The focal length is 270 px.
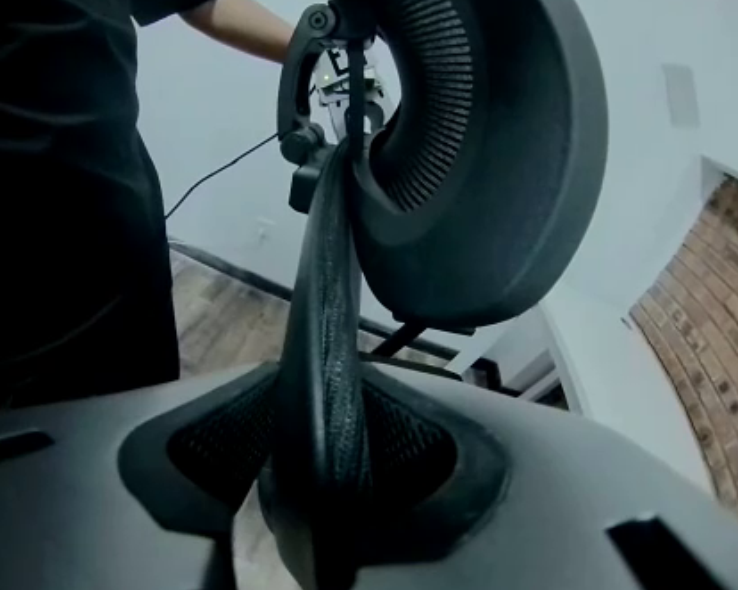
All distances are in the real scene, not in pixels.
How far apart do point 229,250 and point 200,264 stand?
0.231 m

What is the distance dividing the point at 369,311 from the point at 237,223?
0.785m

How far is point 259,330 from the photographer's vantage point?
1.193m

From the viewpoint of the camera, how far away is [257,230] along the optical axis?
1.135m

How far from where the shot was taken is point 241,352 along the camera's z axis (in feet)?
3.589

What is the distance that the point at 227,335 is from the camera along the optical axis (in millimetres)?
1117

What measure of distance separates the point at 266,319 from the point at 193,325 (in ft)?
1.126

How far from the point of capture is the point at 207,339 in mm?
1068

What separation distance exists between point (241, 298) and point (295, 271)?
31.7 centimetres

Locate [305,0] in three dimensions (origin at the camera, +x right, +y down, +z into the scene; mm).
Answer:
(-170, -965, 551)

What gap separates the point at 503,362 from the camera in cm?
144.0

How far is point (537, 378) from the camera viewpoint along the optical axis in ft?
4.446

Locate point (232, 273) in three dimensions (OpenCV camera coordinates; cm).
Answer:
(-71.1, -9.5, 129.7)

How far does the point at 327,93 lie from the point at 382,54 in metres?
0.588

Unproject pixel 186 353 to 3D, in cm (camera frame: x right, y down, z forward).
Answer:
(-75.1, 27.9, 98.8)

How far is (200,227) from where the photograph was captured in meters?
1.161

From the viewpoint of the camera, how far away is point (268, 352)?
1.144 meters
